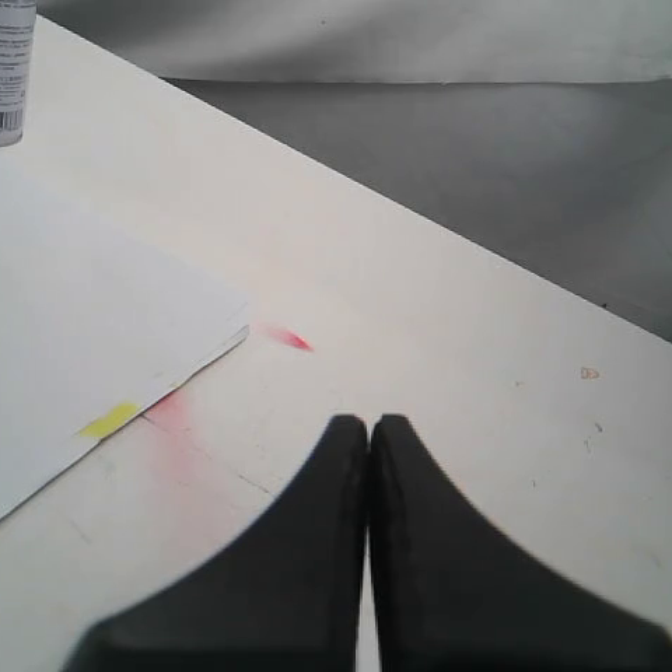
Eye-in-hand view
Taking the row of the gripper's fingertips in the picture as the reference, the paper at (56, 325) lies above it.
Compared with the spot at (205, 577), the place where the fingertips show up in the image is higher.
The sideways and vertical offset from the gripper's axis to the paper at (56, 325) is 6.4 inches left and 2.7 inches down.
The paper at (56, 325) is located 12.1 inches from the end effector's fingertips.
